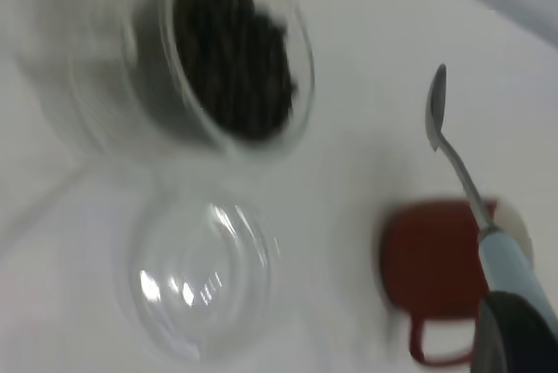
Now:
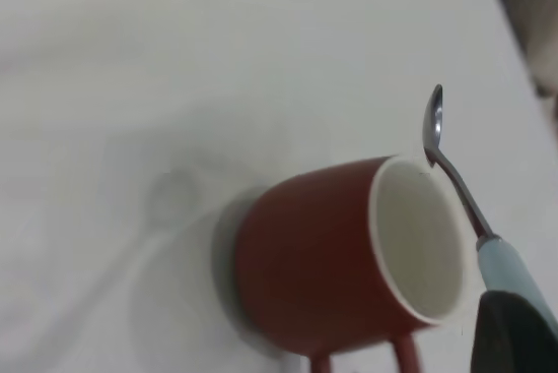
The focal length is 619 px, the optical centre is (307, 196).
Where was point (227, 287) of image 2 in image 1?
[378, 253]
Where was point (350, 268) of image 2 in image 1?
[474, 255]
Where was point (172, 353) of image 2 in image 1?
[343, 270]
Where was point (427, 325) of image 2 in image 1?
hidden
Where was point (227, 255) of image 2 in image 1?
[384, 235]
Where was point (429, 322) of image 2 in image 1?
hidden
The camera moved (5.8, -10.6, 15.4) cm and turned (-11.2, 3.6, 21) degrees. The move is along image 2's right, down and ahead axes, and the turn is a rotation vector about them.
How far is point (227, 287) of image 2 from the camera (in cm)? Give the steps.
Match in image 1: (378, 253)
Lens distortion: small
Without the rotation = (378, 253) rotated by (11.2, -3.6, -21) degrees = (333, 112)
Shift in y = 112 - 287 = -175 px
Pixels from centre = 112 - 196 = -84 px
Depth = (focal length * move down - pixels from centre * move ahead) / shift = (619 * (-10.6) - (-84) * 15.4) / (-175) = (-6561.4 - (-1293.6)) / (-175) = -5267.8 / (-175) = 30.1 cm
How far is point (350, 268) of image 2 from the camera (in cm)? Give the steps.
Match in image 1: (474, 255)
Lens distortion: small
Without the rotation = (474, 255) rotated by (11.2, -3.6, -21) degrees = (423, 80)
Shift in y = 80 - 268 = -188 px
Pixels from centre = 80 - 196 = -116 px
Depth = (focal length * move down - pixels from centre * move ahead) / shift = (619 * (-10.6) - (-116) * 15.4) / (-188) = (-6561.4 - (-1786.4)) / (-188) = -4775 / (-188) = 25.4 cm
